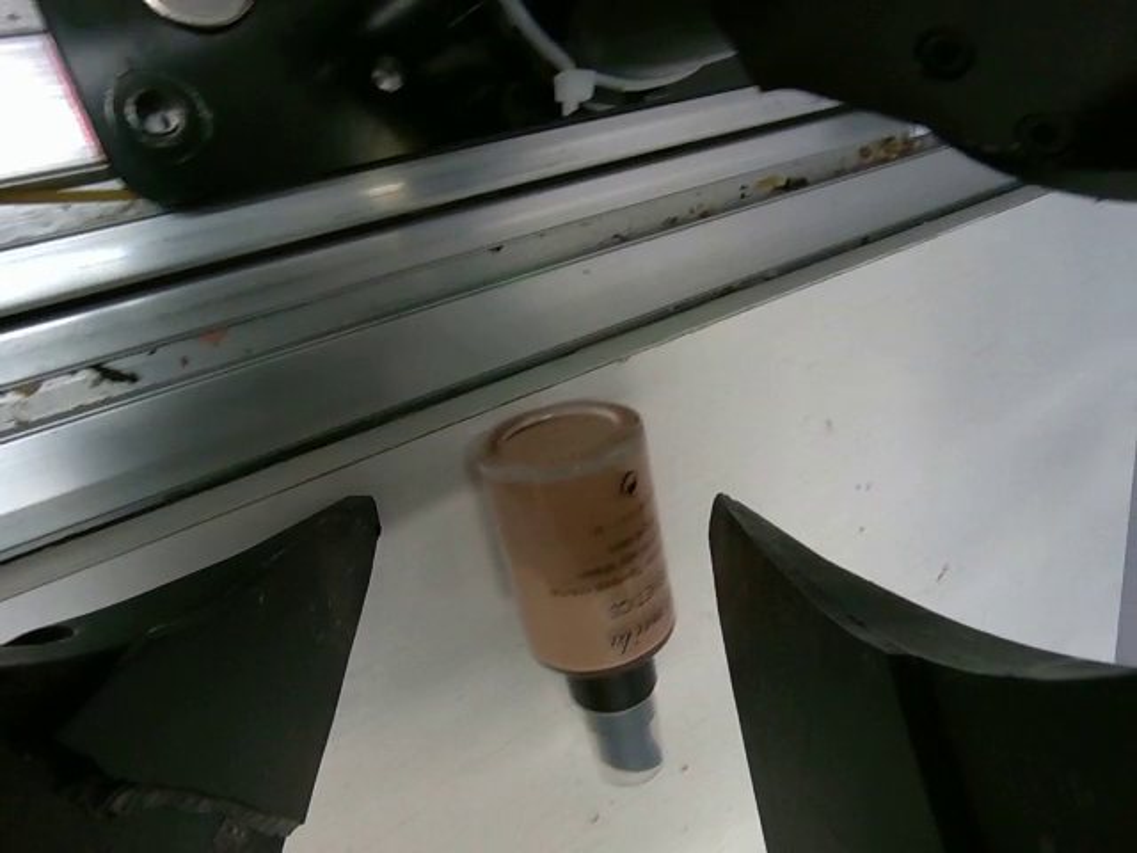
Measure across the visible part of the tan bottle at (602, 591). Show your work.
True span ~ 3.4 cm
Endpoints: (517, 606), (668, 580)
Span in pixels = sqrt((668 - 517)**2 + (606 - 580)**2) = 153 px
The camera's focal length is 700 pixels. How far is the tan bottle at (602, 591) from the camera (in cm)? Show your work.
Depth = focal length * true span / span in pixels = 700 * 3.4 / 153 = 15.6 cm
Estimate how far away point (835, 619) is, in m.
0.084
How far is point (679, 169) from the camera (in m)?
0.183
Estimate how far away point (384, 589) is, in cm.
15.8
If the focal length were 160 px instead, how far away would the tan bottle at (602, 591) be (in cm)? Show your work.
Depth = focal length * true span / span in pixels = 160 * 3.4 / 153 = 3.6 cm
